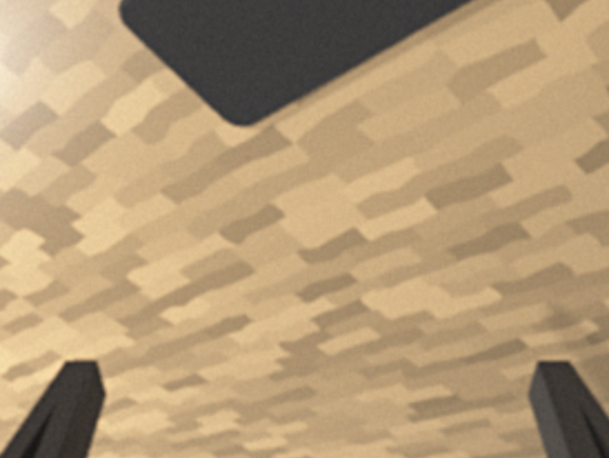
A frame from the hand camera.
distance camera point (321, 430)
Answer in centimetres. 50.4 cm
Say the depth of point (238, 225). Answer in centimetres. 34.1 cm
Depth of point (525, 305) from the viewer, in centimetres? 35.1 cm
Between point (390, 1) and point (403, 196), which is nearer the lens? point (390, 1)
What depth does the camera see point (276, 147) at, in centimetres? 29.5 cm
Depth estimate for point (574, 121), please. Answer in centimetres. 25.7 cm
